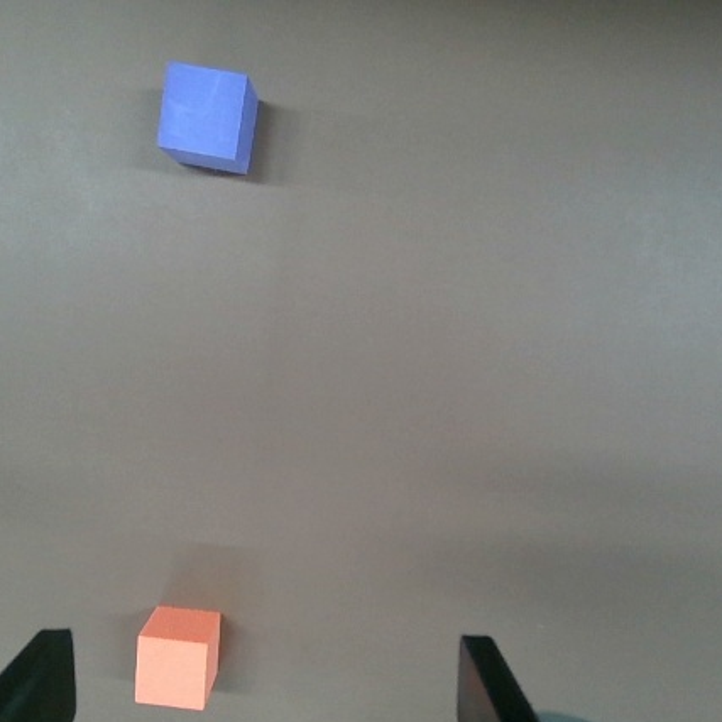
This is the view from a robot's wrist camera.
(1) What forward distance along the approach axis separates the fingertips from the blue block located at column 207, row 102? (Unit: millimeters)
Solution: 342 millimeters ahead.
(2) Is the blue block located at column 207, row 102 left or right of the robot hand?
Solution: Left, I think.
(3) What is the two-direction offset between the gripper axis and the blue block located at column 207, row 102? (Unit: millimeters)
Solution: Move the gripper 65 millimeters left and 245 millimeters up.
